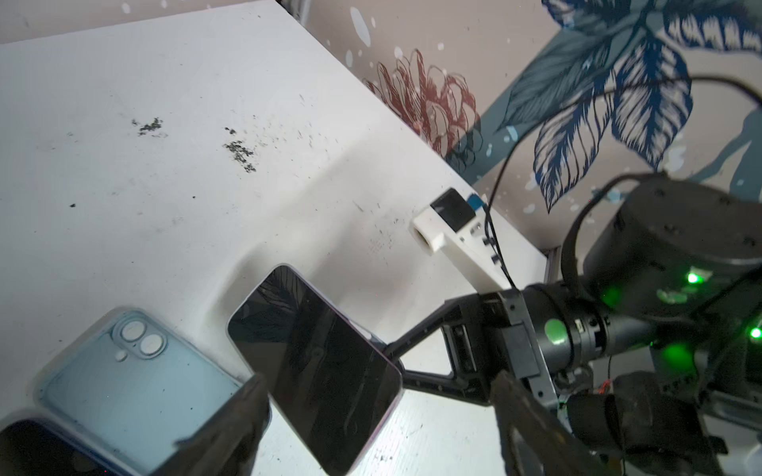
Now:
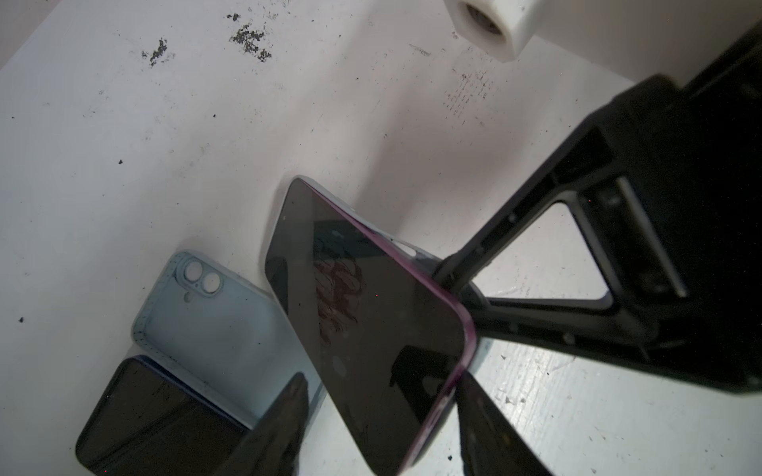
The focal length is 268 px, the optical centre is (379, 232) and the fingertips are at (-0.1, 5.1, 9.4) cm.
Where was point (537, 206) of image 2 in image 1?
[435, 328]
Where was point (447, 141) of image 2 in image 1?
[366, 269]
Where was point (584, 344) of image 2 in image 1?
[445, 390]
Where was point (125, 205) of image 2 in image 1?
[66, 250]
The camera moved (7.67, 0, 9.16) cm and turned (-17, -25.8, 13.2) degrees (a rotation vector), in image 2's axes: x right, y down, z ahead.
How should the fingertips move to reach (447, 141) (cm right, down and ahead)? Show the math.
Same point in image 1: (366, 269)
Lens distortion: small
Without the rotation = (366, 269) rotated by (17, 25.8, -13.2) degrees = (493, 175)
Disparity in x = 493 - 447 = 46 px
Pixels from centre = 493 - 379 = 114 px
Depth = (focal length · move right - pixels from centre · move ahead) / disparity = (268 · 7.67 - 114 · 9.16) / 46 = (2055.56 - 1044.24) / 46 = 1011.32 / 46 = 22.0 cm
Right of the camera ≈ 5.5 cm
Down from the camera ≈ -6.9 cm
From the fingertips = (right, down, depth) - fingertips = (5.5, -6.9, 22.0) - (-0.1, 5.1, 9.4) = (5.6, -12.0, 12.6) cm
Is that point where the fingertips would close? no
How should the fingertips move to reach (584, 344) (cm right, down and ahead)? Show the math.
Same point in image 1: (445, 390)
Lens distortion: small, but non-square pixels can throw off triangulation
Depth by eye ≈ 7.4 cm
Right of the camera ≈ 5.7 cm
Down from the camera ≈ 2.9 cm
From the fingertips = (right, down, depth) - fingertips = (5.7, 2.9, 7.4) - (-0.1, 5.1, 9.4) = (5.8, -2.2, -2.0) cm
Is that point where the fingertips would close? no
